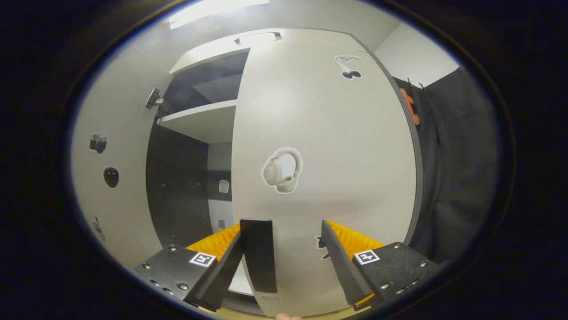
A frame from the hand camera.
Report the depth value at pixel <368, 211>. (Unit: mm)
140

Checking: how far is pixel <344, 78> from my camera right now in mm?
165

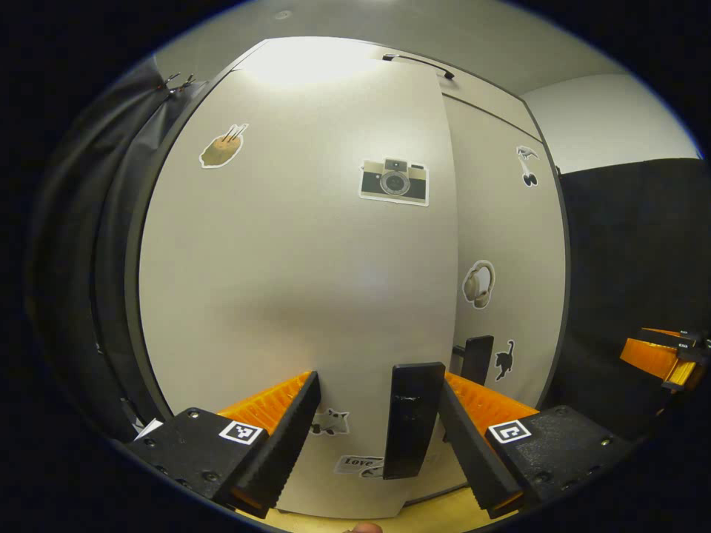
Report the depth value at pixel <317, 295>. (Unit: mm)
128

Checking: how far is pixel <265, 312> from my camera right now in mm?
125

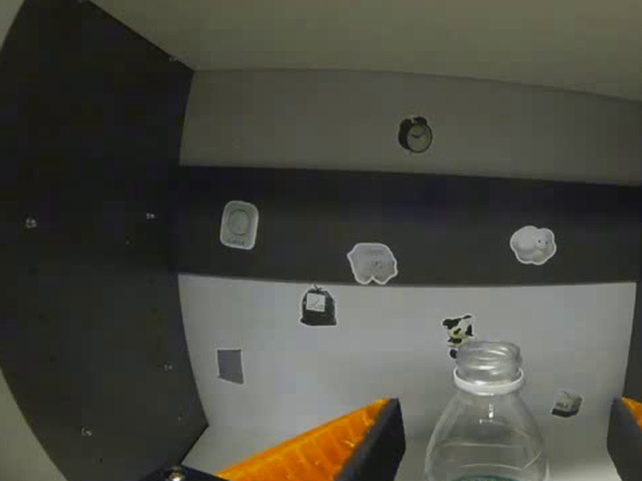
Report the depth value at pixel <308, 257>. (Unit: mm)
388

Checking: how far is pixel <429, 326> from my camera right now in mm?
371

